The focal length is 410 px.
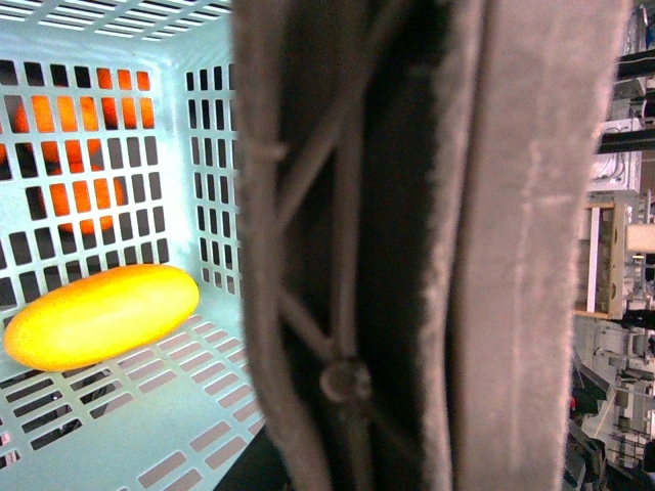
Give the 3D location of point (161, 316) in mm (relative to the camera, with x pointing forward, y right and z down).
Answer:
(298, -121, 48)

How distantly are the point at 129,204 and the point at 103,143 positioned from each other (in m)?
0.05

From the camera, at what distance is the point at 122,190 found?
30.9cm

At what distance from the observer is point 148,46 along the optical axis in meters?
0.28

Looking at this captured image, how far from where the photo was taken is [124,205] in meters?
0.31

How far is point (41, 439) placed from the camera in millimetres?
241

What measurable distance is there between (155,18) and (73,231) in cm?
15.5

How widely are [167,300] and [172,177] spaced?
103 mm

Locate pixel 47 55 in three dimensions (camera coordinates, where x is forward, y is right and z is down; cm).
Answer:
(25.2, -17.4, -12.2)

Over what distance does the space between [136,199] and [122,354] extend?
11.8cm

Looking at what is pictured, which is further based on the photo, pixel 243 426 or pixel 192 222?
pixel 192 222

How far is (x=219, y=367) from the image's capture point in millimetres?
295

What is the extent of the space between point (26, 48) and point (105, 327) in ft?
0.58

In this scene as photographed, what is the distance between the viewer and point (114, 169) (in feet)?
0.98

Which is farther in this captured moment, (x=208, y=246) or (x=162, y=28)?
(x=208, y=246)

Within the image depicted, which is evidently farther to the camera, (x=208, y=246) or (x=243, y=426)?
(x=208, y=246)

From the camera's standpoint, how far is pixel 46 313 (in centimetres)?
25.8

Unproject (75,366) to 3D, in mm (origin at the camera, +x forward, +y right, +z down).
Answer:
(270, -168, 77)

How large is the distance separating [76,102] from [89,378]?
188mm

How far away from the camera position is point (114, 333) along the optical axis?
0.906ft

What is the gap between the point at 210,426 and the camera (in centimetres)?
24.5
